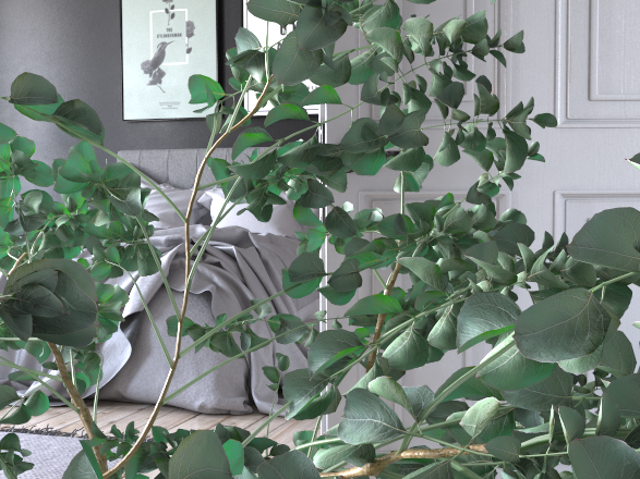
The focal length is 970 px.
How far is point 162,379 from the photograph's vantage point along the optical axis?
13.4ft

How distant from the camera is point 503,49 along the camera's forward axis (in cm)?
243

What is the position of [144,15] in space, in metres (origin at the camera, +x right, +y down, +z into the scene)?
(-1.31, -1.67, 7.26)

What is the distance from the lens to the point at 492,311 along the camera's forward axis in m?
0.38

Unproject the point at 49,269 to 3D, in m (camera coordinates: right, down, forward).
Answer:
(-0.08, 0.01, 0.30)

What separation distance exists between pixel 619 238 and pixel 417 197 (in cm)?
212

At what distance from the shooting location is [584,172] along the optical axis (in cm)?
242

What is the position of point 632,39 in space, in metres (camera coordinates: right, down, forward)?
(0.79, -0.50, 2.43)

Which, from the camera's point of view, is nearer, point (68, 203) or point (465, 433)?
point (465, 433)

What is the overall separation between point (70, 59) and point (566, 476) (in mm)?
7168

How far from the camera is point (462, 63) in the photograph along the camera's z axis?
66cm

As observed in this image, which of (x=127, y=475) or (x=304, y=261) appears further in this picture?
(x=304, y=261)

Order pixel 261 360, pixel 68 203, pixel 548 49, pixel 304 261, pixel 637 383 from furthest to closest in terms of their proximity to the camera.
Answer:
pixel 261 360 → pixel 548 49 → pixel 68 203 → pixel 304 261 → pixel 637 383

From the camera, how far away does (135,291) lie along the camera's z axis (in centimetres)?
428

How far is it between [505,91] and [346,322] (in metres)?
0.71

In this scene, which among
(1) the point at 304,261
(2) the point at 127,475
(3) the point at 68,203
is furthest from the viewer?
(3) the point at 68,203

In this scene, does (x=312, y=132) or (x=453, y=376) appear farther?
(x=312, y=132)

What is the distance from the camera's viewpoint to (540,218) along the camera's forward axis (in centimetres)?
243

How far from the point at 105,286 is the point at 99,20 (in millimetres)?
6802

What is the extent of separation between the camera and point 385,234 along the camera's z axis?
0.80m

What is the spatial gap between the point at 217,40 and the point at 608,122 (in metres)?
5.03

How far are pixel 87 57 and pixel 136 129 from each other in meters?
0.69

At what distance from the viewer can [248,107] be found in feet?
23.1
